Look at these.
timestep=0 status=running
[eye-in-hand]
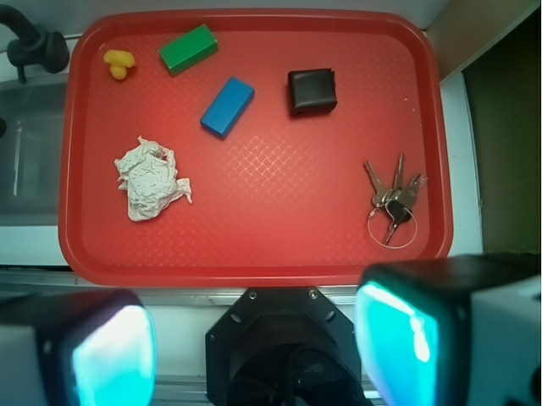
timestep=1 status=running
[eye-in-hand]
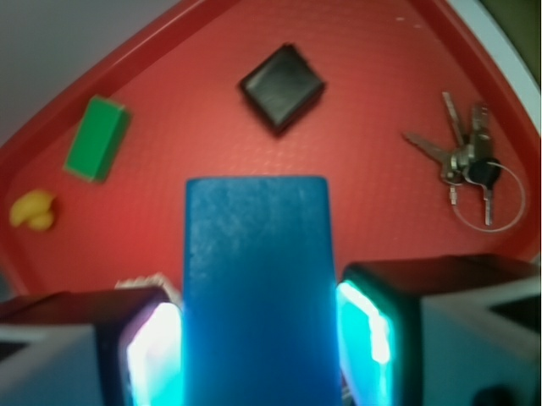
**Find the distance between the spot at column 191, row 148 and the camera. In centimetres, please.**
21.1

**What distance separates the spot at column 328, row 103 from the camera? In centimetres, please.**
20.5

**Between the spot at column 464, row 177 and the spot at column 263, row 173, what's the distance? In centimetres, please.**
14.7

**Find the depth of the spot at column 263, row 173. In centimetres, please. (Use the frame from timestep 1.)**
20.8

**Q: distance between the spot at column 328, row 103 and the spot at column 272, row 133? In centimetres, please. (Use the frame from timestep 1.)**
4.7

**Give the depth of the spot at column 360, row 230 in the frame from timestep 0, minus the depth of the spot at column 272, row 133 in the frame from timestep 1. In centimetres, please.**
8.9

